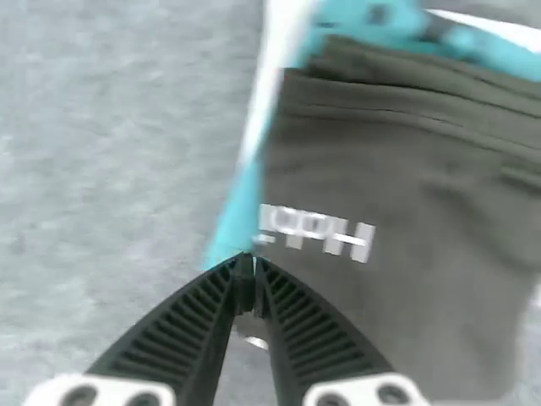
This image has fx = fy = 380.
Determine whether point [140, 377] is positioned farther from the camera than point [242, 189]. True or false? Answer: False.
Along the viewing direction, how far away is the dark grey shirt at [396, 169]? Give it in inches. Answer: 7.1 inches.
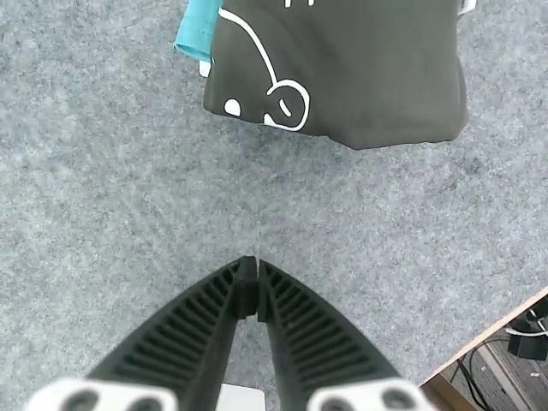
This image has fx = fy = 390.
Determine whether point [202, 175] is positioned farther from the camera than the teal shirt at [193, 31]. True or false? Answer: True.
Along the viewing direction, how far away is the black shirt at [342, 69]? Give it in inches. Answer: 8.2 inches.
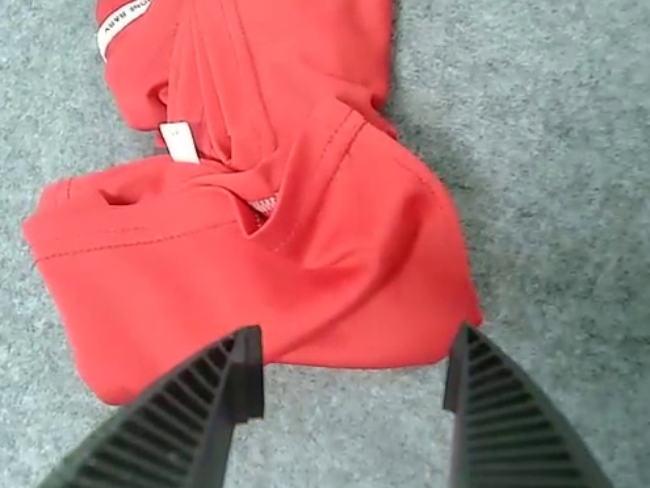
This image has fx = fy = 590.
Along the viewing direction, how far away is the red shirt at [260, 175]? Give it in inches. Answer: 7.8 inches.
